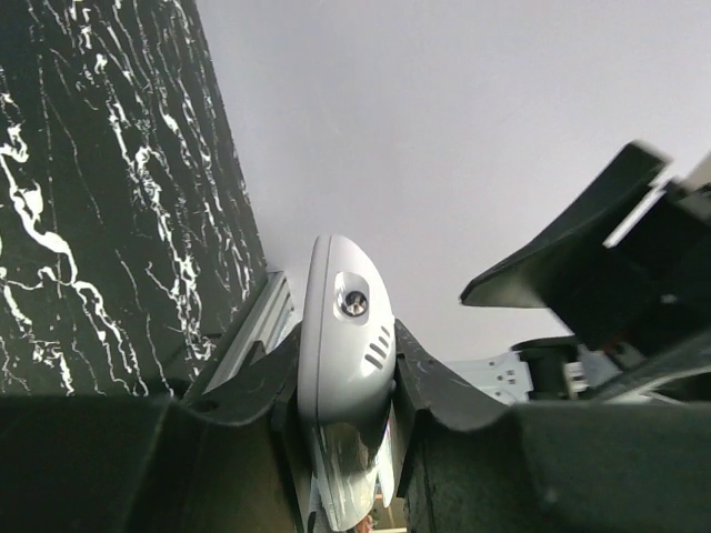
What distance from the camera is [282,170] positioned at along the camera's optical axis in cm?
69.6

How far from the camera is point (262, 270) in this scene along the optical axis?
2.199 ft

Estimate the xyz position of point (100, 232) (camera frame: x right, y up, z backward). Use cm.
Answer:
(-18.8, 2.8, -31.5)

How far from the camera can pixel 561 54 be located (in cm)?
62.3

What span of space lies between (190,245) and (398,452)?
402 mm

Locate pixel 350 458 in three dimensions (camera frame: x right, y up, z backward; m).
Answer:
(-0.001, -0.040, -0.092)

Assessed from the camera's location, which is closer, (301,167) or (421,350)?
(421,350)

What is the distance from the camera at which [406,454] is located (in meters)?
0.08

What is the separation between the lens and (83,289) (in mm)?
289

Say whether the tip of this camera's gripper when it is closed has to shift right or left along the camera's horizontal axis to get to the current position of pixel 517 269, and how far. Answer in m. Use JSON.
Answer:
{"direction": "right", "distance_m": 0.081}

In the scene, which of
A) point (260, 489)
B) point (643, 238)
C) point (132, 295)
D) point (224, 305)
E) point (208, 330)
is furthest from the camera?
point (224, 305)

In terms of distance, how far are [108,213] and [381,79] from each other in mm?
458

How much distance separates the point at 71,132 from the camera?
299 mm

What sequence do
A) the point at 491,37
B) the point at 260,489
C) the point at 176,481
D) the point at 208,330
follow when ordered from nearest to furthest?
1. the point at 176,481
2. the point at 260,489
3. the point at 208,330
4. the point at 491,37

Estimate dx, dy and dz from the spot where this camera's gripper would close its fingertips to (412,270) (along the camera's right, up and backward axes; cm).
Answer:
(9.9, 2.0, -60.7)

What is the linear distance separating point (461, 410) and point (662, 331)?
207 mm

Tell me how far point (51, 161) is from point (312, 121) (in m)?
0.44

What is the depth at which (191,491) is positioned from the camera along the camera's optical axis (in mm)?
42

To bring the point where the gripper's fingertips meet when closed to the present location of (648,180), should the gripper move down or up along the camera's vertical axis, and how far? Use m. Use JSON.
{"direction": "up", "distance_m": 0.064}

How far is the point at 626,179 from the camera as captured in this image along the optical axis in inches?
8.57

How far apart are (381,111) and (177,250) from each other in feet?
1.28

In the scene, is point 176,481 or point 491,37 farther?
point 491,37

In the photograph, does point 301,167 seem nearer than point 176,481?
No

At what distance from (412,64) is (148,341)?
523mm

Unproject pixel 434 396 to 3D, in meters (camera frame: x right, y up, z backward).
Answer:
(0.014, -0.024, -0.081)

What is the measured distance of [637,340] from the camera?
0.755 feet

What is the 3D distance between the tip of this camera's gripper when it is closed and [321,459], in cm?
6.3
